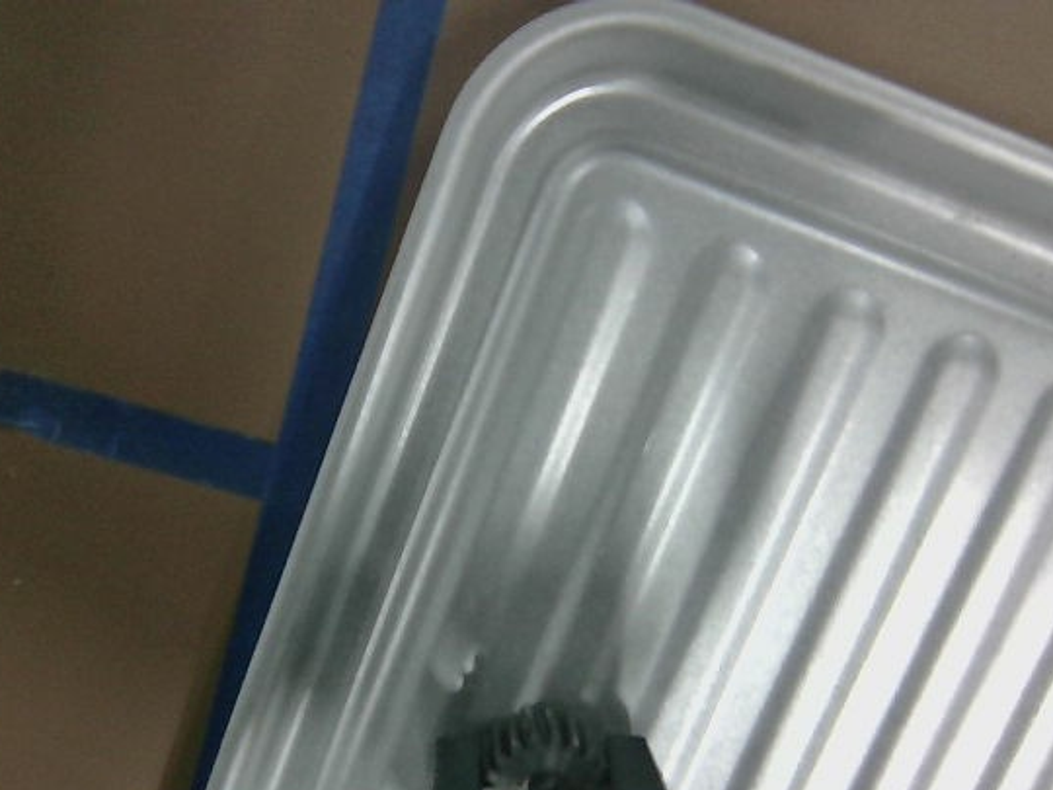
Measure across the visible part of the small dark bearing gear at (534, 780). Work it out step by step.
True size ≈ 1.9 cm
Edge pixels: (486, 780), (605, 780)
Size in pixels = 605 - 486 = 119 px
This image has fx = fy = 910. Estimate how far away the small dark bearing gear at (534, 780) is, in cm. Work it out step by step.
Distance from the camera = focal length · true size / size in pixels = 910 · 1.9 / 119 = 14.5 cm
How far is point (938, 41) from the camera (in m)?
0.139
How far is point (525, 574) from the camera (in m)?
0.152
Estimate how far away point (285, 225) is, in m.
0.144
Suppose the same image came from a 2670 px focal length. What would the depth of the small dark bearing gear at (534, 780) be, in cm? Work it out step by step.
Distance from the camera = focal length · true size / size in pixels = 2670 · 1.9 / 119 = 42.6 cm
